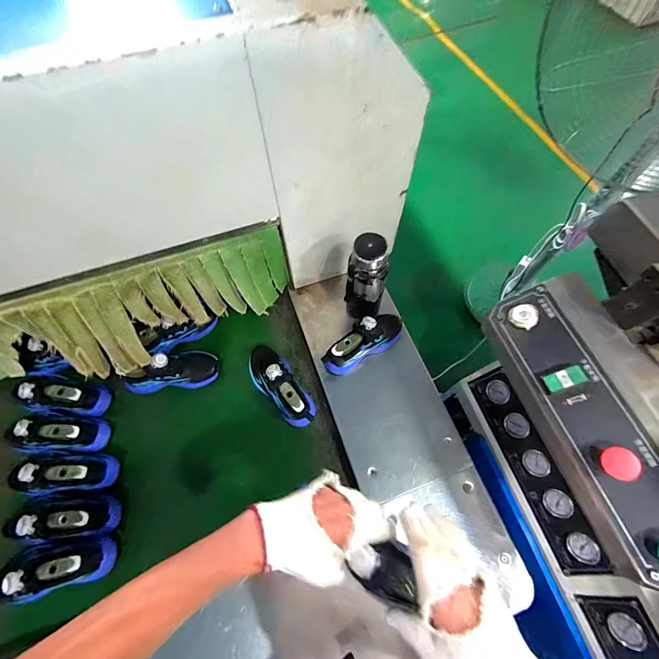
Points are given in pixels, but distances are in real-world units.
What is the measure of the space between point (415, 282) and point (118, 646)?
60.85 inches

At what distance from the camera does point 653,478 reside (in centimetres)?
43.0

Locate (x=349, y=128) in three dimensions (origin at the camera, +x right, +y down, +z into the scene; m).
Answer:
(0.031, -0.313, 0.527)

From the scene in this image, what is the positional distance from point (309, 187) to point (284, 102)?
15.8cm

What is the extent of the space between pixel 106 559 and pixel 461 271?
1.60 meters

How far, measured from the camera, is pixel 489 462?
796 millimetres

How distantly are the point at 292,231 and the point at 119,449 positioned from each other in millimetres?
644

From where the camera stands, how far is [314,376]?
79.1 centimetres

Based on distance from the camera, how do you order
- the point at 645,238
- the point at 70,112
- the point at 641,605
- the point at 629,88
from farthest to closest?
the point at 629,88 > the point at 641,605 > the point at 645,238 > the point at 70,112

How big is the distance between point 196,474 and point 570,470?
712mm

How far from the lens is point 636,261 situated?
0.51 metres

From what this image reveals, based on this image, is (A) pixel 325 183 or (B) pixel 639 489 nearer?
(B) pixel 639 489

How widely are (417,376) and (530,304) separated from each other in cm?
28.9

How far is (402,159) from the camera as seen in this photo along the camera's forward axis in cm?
61.7

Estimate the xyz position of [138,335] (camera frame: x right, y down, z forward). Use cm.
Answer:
(-40.1, 1.2, 71.0)

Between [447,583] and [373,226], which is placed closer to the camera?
[447,583]

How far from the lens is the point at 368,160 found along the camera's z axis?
59.4cm

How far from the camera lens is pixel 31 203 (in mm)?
537

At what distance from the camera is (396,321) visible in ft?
2.67

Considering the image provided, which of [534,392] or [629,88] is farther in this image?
[629,88]

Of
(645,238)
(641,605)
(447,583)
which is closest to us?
(447,583)

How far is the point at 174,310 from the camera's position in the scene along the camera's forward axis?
2.285 feet

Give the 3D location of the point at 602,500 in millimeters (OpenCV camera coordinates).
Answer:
(366, 230, 454)
